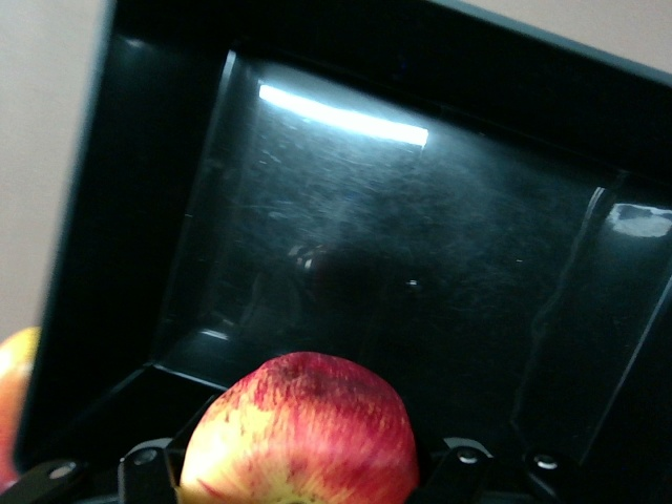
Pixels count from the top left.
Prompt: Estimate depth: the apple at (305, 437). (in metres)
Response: Estimated at 0.100 m.

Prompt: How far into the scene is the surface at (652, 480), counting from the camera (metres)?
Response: It's about 0.235 m away.

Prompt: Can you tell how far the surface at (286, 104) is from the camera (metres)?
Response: 0.242 m or so.

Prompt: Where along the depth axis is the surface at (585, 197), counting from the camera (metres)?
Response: Close to 0.243 m.

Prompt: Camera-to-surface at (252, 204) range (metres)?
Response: Close to 0.253 m.

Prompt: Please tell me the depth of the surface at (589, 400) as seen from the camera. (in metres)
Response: About 0.264 m.

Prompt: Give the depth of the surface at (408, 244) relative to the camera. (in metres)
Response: The depth is 0.252 m.

